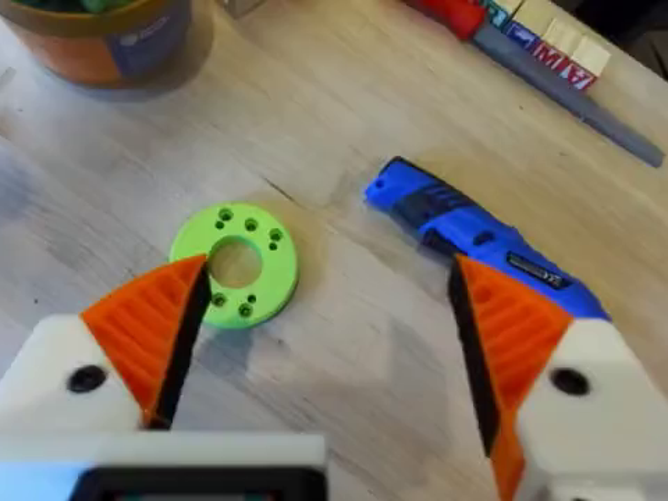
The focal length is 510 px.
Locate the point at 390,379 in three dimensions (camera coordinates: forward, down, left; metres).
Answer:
(0.369, 0.092, -0.040)

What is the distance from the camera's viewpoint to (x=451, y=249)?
366 millimetres

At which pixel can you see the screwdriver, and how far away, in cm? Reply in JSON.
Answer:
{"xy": [487, 249], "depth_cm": 35.0}

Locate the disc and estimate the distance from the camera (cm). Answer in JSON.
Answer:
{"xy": [237, 265], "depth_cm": 36.4}

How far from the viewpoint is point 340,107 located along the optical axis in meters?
0.416

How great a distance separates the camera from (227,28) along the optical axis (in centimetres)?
41.6

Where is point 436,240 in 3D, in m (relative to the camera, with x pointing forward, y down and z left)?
(0.369, -0.008, -0.073)

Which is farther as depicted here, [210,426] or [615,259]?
[615,259]

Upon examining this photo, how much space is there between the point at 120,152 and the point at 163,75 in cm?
7.2

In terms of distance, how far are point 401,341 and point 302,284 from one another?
0.084m

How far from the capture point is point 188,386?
342 millimetres

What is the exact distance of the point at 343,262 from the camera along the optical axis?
15.12 inches

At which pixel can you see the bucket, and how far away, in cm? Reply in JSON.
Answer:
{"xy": [105, 34], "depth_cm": 30.7}

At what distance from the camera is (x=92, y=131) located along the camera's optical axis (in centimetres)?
37.4

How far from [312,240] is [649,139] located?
32.4cm

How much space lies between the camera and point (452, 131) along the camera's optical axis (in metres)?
0.431

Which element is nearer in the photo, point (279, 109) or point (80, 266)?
point (80, 266)

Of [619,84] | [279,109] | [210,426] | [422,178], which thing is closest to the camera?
[210,426]

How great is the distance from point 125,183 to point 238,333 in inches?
5.44

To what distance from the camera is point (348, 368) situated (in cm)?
36.5
